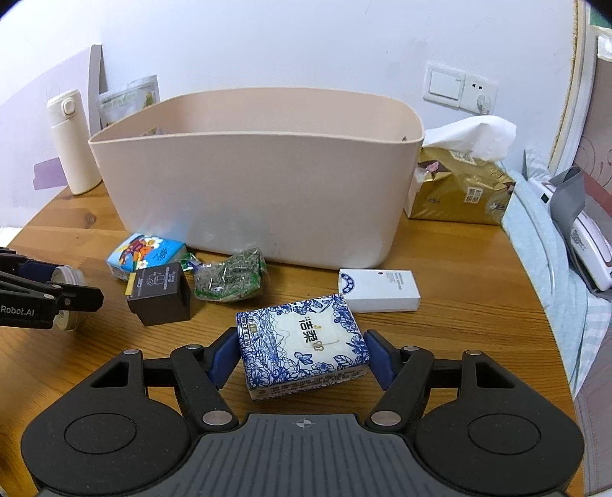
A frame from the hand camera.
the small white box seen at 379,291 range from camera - 20.5cm
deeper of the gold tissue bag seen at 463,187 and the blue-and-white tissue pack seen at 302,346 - The gold tissue bag
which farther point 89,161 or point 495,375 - Point 89,161
